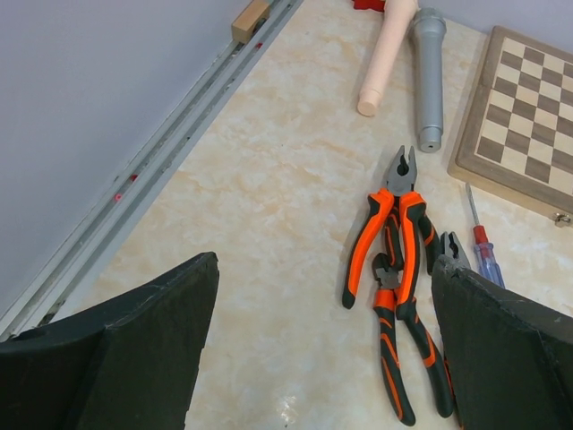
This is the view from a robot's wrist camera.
the spot at pixel x=348, y=182 camera depth	44 centimeters
measured depth of the spot at pixel x=508, y=67	51 centimeters
closer to camera (the spot at pixel x=209, y=143 vs the spot at pixel x=374, y=382)	The spot at pixel x=374, y=382
closer to viewer the spot at pixel x=294, y=234 vs the spot at pixel x=252, y=365	The spot at pixel x=252, y=365
depth of the spot at pixel x=556, y=359	7 centimeters
